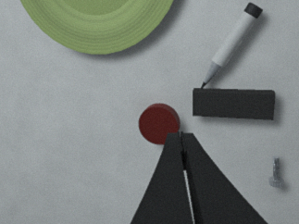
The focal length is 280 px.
Input: what is distance of the block @ column 233, row 103 to the camera
Measure in mm. Format: JSON
Output: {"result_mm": 352}
Input: Report the depth value at the cap @ column 158, row 123. Measure in mm. Format: JSON
Output: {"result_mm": 393}
Input: does the spot at pixel column 51, row 103 sit closer to the lens than the marker @ column 233, row 40 does
Format: JSON
Output: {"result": false}
Input: Given the spot at pixel column 152, row 171 and the bolt @ column 276, row 174, return the one farther from the camera. Format: JSON
Output: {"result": "spot at pixel column 152, row 171"}
Input: Of the spot at pixel column 264, row 104 and the spot at pixel column 124, row 128, which is a longer way from the camera? Format: JSON
Output: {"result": "spot at pixel column 124, row 128"}
Input: How far is the spot at pixel column 159, row 15 from me, looking through this camera? Measure in mm. Format: JSON
Output: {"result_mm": 346}
Input: Tell me how much more distant the spot at pixel column 45, row 27 is than the spot at pixel column 276, row 64. Measure in mm. Format: JSON
Output: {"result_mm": 57}
